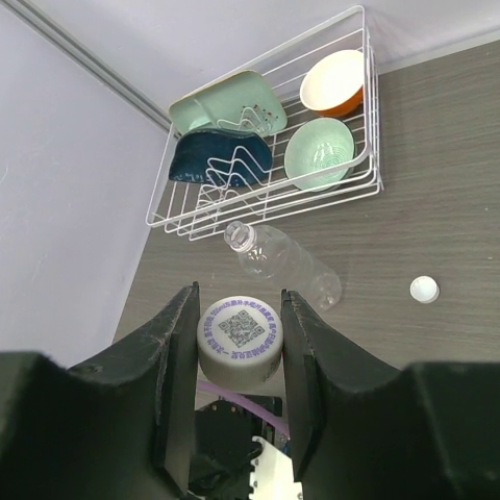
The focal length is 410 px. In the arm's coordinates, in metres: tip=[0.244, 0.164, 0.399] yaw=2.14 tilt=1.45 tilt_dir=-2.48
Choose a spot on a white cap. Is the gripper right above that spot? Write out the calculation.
White cap: pixel (241, 339)
Spot straight below the gripper: (242, 298)
Error right in the picture ≈ 0.006 m
Error up in the picture ≈ -0.019 m
Picture right, in the arm's axes = (cos(yaw), sin(yaw)) = (cos(2.14), sin(2.14)) = (-0.539, 0.842)
Picture up, in the arm's axes = (-sin(yaw), cos(yaw)) = (-0.842, -0.539)
Move = error right × picture right + error up × picture up = 0.006 × (-0.539, 0.842) + (-0.019) × (-0.842, -0.539) = (0.013, 0.015) m
New position = tip + move = (0.244, 0.164) + (0.013, 0.015) = (0.257, 0.179) m
Length of the move = √(0.013² + 0.015²) = 0.01985 m
Lined up (within 0.02 m)? 0.01985 < 0.02, so yes
